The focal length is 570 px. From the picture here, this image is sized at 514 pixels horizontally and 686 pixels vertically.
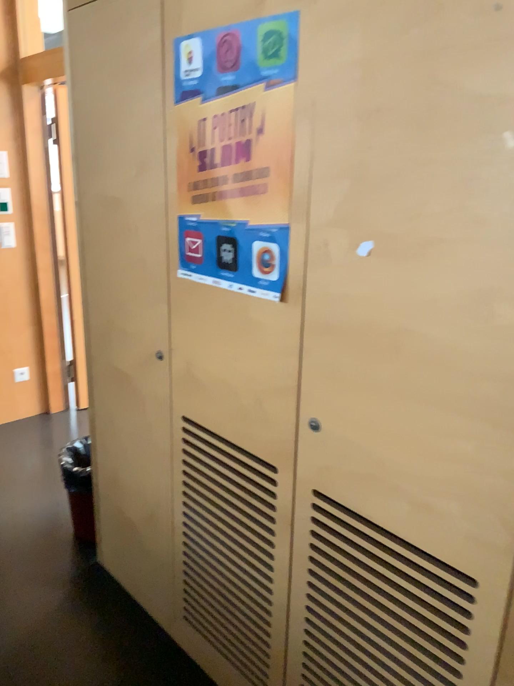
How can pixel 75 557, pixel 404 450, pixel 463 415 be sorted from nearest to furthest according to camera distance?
pixel 463 415, pixel 404 450, pixel 75 557

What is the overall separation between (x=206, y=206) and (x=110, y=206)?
1.66 ft

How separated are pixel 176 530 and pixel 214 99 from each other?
1.33 meters

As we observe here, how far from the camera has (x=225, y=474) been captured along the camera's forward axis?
1.61 m

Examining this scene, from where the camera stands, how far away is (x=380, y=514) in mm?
1203

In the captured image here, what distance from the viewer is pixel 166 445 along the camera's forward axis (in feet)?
5.97

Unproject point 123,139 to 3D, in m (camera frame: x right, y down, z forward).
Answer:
(-0.39, -0.58, 1.69)

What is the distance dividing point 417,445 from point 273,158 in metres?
0.68

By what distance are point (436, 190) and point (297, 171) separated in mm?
334

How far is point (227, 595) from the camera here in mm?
1722

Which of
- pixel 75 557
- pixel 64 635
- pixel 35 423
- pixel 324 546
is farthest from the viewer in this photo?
pixel 35 423

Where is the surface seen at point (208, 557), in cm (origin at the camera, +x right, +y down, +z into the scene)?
(-15, 69, 177)

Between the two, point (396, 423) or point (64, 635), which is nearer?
point (396, 423)

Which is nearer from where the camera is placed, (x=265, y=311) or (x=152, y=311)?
(x=265, y=311)

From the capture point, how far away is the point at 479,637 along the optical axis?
3.50ft

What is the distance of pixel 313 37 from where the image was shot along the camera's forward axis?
3.67 ft

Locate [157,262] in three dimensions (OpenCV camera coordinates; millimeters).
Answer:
(-283, -210, 1647)

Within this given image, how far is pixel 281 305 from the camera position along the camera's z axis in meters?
1.32

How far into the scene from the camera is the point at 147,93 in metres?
1.56

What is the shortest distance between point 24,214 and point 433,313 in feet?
10.0

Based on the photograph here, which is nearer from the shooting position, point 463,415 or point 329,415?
point 463,415

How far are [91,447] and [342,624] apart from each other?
126 centimetres

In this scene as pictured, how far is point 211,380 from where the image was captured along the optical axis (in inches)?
62.0
